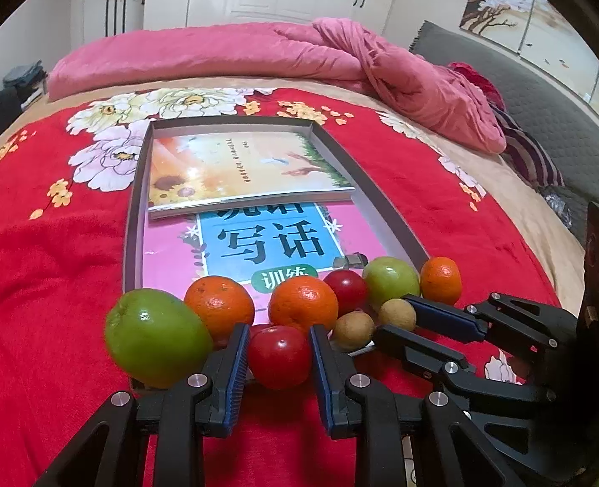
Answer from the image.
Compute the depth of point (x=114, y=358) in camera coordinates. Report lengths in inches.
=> About 3.0 in.
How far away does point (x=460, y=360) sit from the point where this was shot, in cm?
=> Maybe 9.8 cm.
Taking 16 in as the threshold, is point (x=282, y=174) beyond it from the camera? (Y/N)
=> N
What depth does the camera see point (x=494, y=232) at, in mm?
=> It's about 323 mm away.
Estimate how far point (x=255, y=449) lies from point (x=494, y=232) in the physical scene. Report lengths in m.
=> Best guess: 0.416 m.
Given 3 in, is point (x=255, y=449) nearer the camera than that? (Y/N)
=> N
